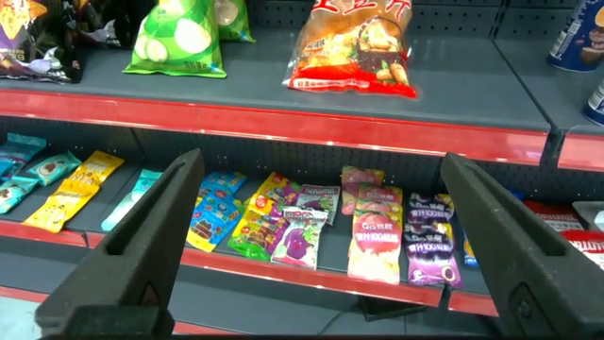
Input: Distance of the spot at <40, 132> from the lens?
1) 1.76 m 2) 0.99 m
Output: 2
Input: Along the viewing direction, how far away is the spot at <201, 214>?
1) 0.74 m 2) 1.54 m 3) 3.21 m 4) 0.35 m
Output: 1
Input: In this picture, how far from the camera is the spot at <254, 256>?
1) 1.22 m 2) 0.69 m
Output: 2
